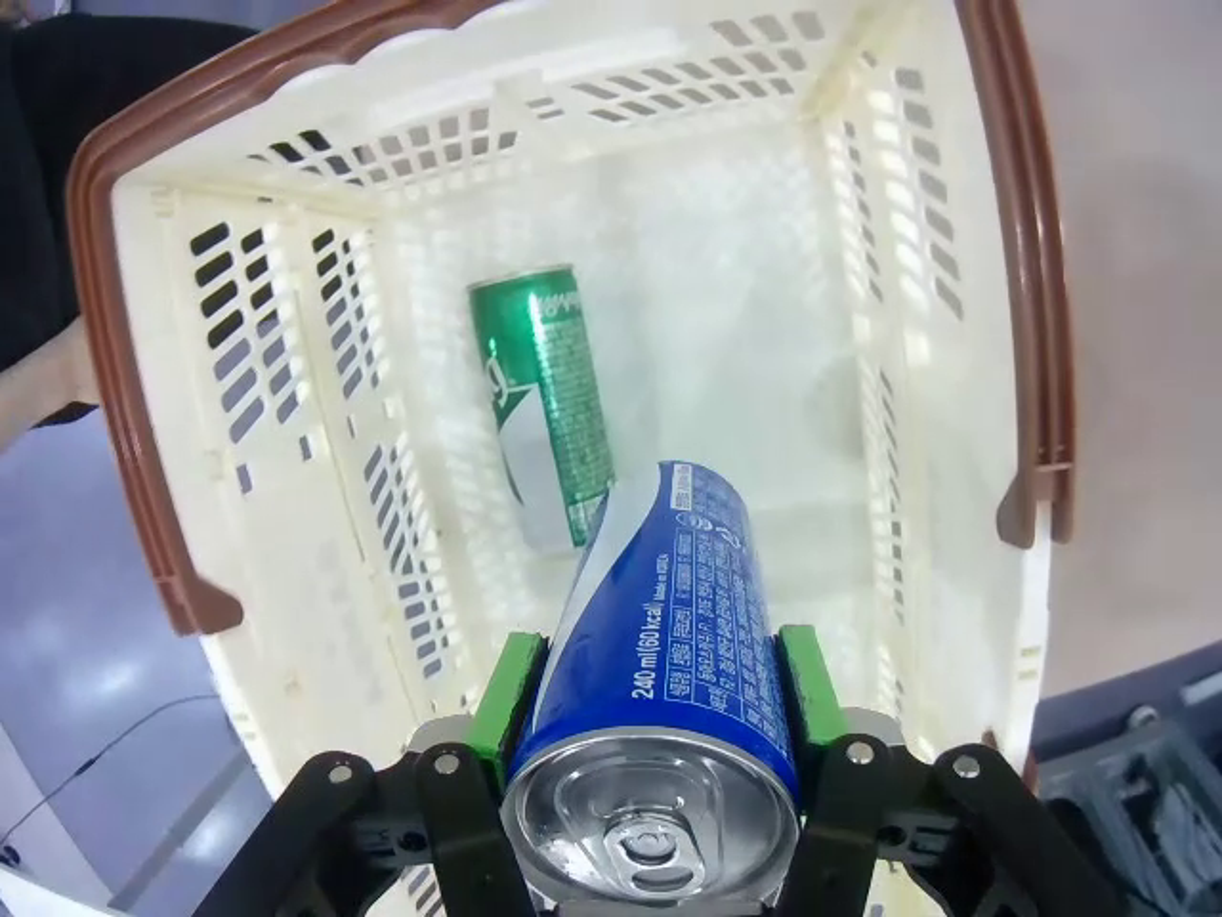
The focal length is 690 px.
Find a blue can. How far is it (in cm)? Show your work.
Pixel: (659, 612)
Opposite edges: (539, 682), (781, 682)
Span in pixels = 781 - 539 = 242 px
Physical span: about 4.4 cm
Depth = focal length * physical span / span in pixels = 690 * 4.4 / 242 = 12.5 cm
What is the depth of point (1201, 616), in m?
0.34
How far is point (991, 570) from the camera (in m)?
0.17
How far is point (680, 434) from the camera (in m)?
0.35
